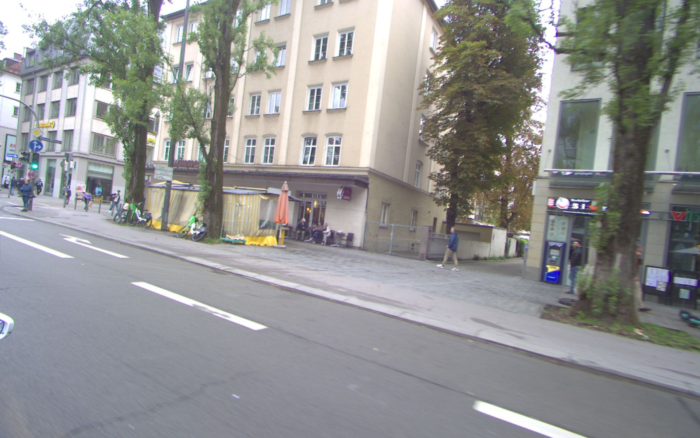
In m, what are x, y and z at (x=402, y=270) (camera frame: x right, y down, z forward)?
(1.84, 1.45, 13.10)

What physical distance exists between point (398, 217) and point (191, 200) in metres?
12.2

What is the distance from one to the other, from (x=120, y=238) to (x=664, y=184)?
1945 centimetres

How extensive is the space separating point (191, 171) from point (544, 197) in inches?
858

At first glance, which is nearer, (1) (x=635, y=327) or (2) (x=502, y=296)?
(1) (x=635, y=327)

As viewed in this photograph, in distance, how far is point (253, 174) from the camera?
21.9 metres

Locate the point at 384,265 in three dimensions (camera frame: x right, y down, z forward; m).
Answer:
(1.27, 1.36, 13.84)

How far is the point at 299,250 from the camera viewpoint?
15617 mm

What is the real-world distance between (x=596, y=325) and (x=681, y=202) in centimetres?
845

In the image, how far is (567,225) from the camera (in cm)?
1449

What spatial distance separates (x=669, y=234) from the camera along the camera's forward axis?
12750 millimetres

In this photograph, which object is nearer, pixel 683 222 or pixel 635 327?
pixel 635 327

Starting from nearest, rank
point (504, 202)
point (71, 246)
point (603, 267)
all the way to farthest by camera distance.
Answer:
1. point (603, 267)
2. point (71, 246)
3. point (504, 202)

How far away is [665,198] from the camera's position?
12849 millimetres

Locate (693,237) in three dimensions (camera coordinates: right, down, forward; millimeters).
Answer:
(12022, 286, 12653)

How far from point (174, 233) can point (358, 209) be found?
9077 mm

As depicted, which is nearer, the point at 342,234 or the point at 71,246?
the point at 71,246

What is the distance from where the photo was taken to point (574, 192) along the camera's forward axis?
14.3 m

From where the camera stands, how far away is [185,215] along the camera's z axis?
55.0ft

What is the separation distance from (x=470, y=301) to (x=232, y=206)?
10833 millimetres

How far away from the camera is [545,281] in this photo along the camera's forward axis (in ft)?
48.5

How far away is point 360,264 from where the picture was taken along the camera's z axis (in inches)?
521

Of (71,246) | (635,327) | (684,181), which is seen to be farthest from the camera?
(684,181)
